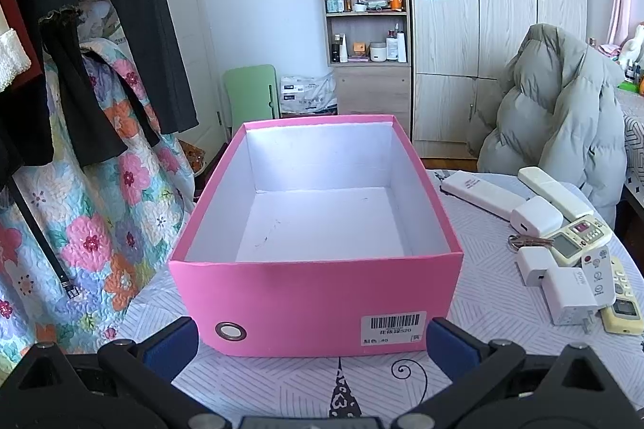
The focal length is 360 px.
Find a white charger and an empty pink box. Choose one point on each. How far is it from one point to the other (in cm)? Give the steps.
White charger: at (569, 298), depth ≈ 27.0 cm
Empty pink box: at (314, 305), depth ≈ 24.7 cm
Offset across the image ≈ 24.6 cm
Depth offset = 27.0 - 24.7 = 2.3 cm
Distance = √(offset across the image² + depth offset²) = √(24.6² + 2.3²) = 24.7 cm
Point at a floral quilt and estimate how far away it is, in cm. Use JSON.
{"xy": [18, 229], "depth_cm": 62.2}
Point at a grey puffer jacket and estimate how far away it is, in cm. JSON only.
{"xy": [557, 119], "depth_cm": 72.6}
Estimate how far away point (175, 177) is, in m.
1.256
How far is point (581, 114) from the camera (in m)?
0.642
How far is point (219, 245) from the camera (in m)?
0.347
